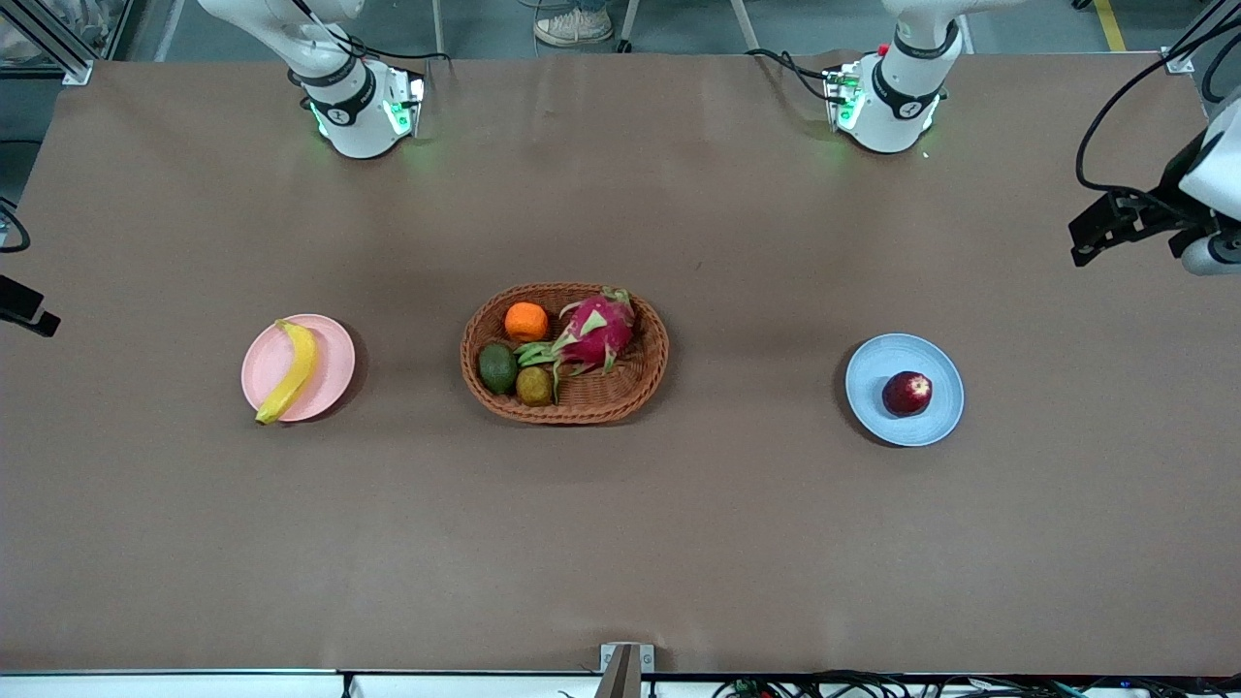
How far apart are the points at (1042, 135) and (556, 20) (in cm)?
174.8
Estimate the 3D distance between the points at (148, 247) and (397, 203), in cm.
47.6
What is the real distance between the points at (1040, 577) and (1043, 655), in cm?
11.3
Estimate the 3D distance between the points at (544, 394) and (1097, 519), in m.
0.913
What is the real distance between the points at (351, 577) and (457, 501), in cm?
19.6
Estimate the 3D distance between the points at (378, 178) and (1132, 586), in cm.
148.3
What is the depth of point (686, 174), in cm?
126.1
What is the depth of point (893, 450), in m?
1.064
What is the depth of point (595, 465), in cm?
106.6
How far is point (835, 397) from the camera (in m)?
1.097
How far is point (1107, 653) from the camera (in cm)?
94.7
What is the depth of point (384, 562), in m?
1.019
